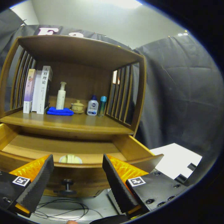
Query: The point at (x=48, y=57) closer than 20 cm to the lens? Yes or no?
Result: No.
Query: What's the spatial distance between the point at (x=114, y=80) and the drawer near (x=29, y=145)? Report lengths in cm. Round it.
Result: About 65 cm apart.
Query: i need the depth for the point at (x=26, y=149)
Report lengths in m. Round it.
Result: About 0.24 m from the camera.
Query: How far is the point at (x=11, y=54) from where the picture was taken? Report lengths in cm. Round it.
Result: Estimated at 16 cm.
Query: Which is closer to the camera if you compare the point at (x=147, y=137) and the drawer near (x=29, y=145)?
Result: The drawer near (x=29, y=145) sits closer.
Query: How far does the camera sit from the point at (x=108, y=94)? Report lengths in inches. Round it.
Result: Maybe 28 in.
